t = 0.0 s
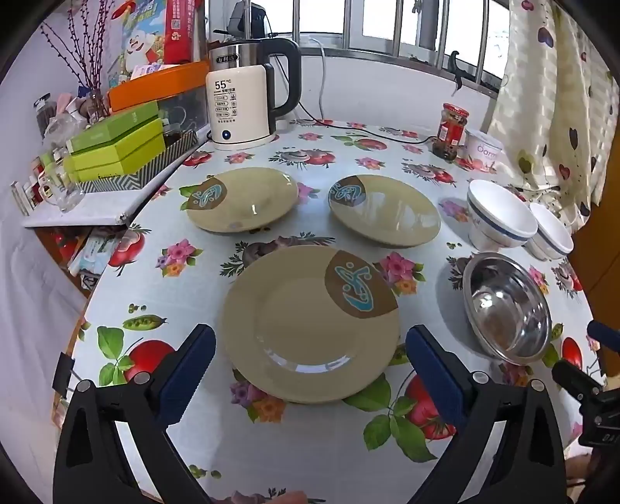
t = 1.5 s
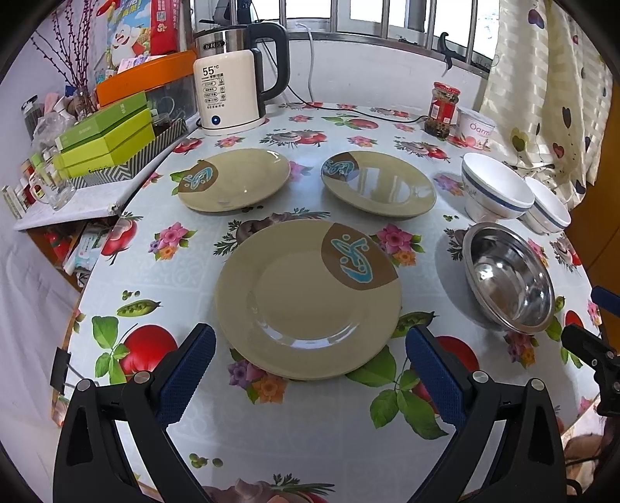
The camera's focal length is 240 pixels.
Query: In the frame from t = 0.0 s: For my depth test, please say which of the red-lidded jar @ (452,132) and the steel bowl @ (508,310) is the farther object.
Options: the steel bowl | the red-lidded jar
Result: the red-lidded jar
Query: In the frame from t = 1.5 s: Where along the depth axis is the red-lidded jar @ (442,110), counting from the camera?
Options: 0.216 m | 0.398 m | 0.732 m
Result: 0.398 m
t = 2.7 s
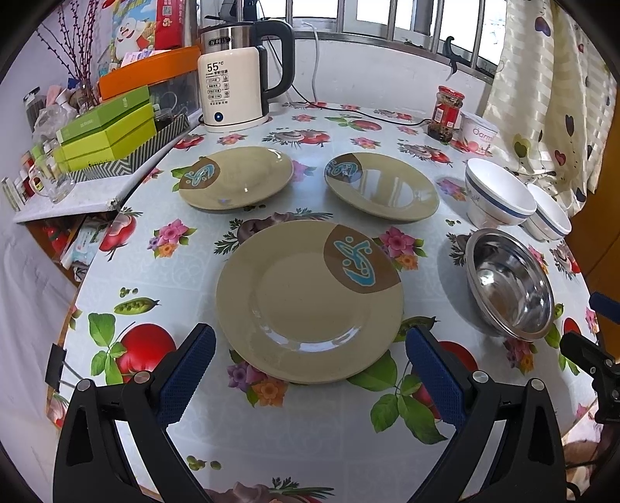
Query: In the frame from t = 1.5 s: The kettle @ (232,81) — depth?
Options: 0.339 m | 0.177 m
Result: 0.339 m
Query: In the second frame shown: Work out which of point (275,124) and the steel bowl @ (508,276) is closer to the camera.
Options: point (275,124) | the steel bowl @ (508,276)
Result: the steel bowl @ (508,276)
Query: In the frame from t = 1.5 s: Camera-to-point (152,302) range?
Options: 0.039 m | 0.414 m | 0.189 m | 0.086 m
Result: 0.189 m
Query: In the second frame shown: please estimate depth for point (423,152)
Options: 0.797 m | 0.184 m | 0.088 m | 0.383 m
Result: 0.383 m
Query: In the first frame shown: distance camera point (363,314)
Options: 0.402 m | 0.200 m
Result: 0.200 m
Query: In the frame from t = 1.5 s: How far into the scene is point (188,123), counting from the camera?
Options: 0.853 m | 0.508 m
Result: 0.508 m
